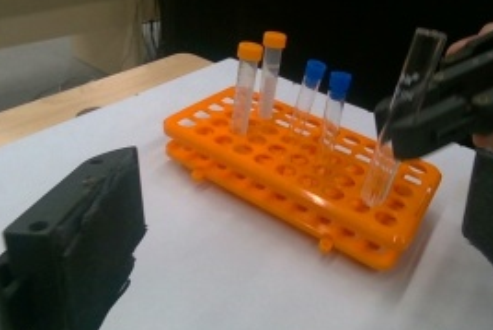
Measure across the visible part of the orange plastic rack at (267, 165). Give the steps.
True size ≈ 24.1 cm
Opposite edges: (167, 119), (418, 225)
Size in pixels = √((418 − 167)² + (225 − 119)²) = 272 px
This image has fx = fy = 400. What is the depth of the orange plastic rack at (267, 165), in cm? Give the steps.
Depth = focal length × true size ÷ size in pixels = 400 × 24.1 ÷ 272 = 35.4 cm
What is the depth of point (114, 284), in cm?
8.5
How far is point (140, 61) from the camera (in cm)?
183.4
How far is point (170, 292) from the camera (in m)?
0.285
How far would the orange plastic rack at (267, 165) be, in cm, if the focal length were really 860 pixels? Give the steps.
Depth = focal length × true size ÷ size in pixels = 860 × 24.1 ÷ 272 = 76.2 cm
